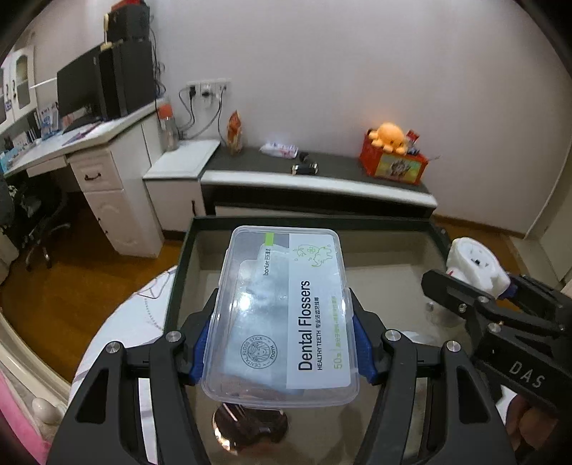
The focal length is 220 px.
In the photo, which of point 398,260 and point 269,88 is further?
point 269,88

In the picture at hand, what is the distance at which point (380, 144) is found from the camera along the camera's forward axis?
35.76 inches

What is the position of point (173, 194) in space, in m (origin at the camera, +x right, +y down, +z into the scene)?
(-0.501, -0.194, 0.935)

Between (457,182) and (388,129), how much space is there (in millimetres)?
863

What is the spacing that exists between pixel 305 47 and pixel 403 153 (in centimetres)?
70.1

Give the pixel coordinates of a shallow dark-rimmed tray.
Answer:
[311,223]

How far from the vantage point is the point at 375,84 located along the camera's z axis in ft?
2.806

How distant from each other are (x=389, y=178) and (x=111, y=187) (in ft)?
4.345

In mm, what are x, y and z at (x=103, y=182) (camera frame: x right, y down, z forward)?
(-750, -224, 691)

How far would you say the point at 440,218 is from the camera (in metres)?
1.427

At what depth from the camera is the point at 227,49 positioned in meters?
0.759

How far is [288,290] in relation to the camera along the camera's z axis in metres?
0.084

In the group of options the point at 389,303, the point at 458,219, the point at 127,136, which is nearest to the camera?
the point at 389,303

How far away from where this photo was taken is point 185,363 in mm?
62

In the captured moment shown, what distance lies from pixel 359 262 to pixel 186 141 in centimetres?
120.1

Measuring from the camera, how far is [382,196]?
0.911 m

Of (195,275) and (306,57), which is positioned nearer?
(195,275)

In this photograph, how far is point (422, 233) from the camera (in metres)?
0.234
